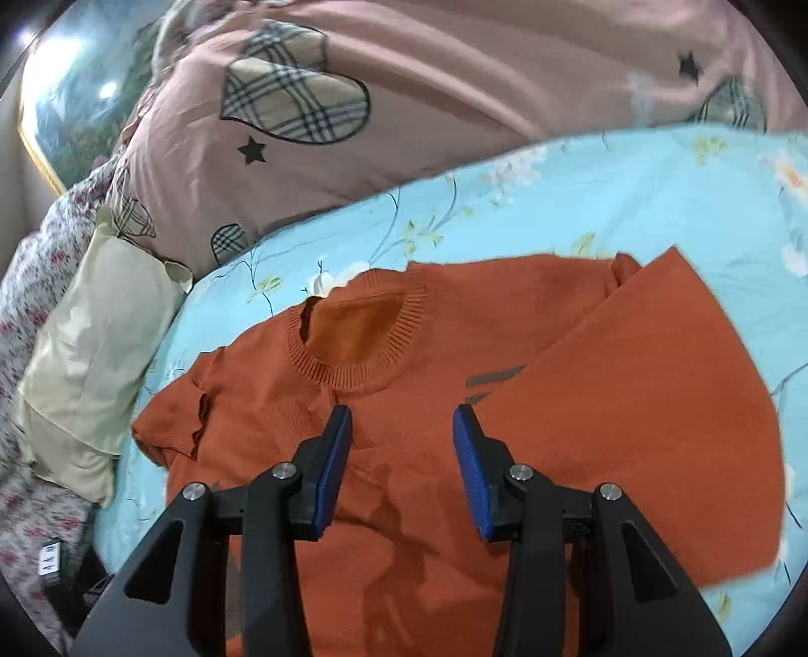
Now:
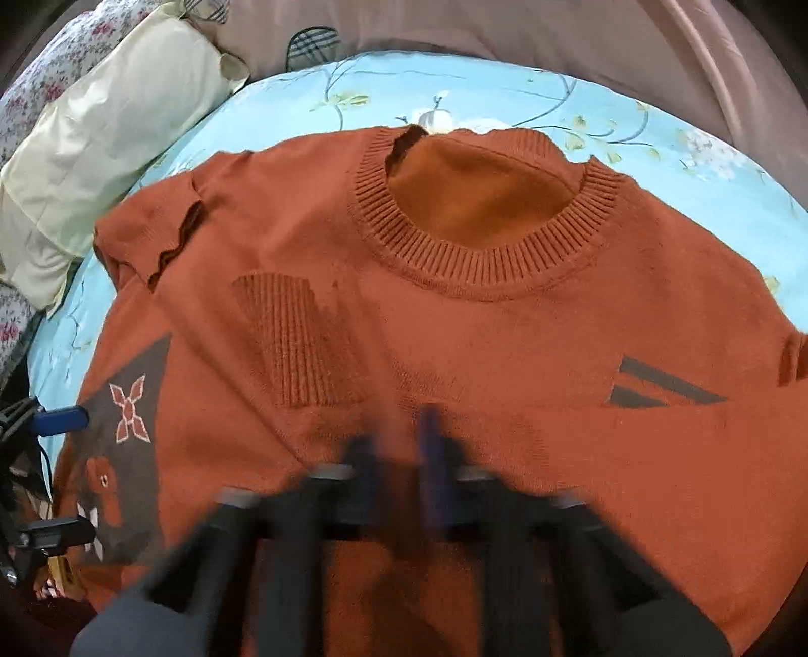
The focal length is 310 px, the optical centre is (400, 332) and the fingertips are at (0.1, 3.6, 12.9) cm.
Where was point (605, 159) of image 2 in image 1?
[429, 249]
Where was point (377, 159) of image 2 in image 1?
[295, 333]
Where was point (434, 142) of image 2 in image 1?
[320, 308]
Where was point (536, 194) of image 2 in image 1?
[386, 309]
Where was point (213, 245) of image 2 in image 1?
[225, 418]
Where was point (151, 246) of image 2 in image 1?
[184, 431]
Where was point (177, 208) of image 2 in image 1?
[191, 401]
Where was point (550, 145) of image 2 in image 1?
[383, 272]
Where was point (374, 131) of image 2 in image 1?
[288, 313]
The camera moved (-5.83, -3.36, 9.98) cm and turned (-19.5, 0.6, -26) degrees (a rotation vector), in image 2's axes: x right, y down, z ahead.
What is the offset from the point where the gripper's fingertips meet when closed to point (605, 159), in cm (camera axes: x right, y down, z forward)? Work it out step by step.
Match in image 1: (429, 249)
Lens distortion: too large to triangulate
Depth ≈ 15.3 cm
Right of the camera ≈ 14.1 cm
Down from the camera ≈ -11.9 cm
Offset = (right, down, depth) − fingertips = (14.1, -11.9, 15.3) − (0.1, 3.6, 12.9) = (14.0, -15.5, 2.4) cm
Between the fingers? no
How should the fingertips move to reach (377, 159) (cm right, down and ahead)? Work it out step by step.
Match in image 1: (295, 333)
Lens distortion: too large to triangulate
Depth ≈ 16.6 cm
Right of the camera ≈ -1.4 cm
Down from the camera ≈ -10.4 cm
Offset = (right, down, depth) − fingertips = (-1.4, -10.4, 16.6) − (0.1, 3.6, 12.9) = (-1.5, -14.0, 3.7) cm
Between the fingers? no
